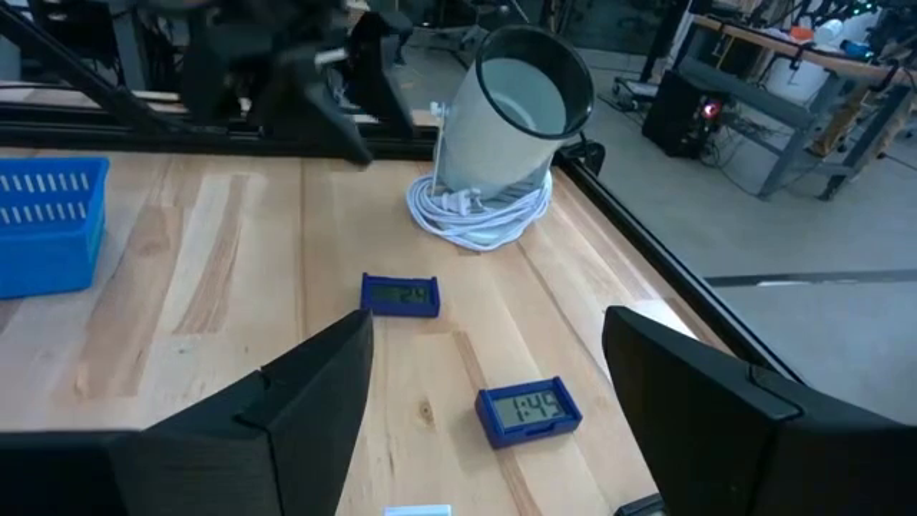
Q1. Would a finger opening of 6.3 cm be wide enough for the small blue clock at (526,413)? Write 1 for yes and 0 for no.
A1. 1

Q2. For the blue tray at (52,187) to end up at the small blue clock, does it shift right or left?
A2. right

Q3. Vertically in the image, from the small blue clock to the blue tray at (52,187): up or down?
A3. up

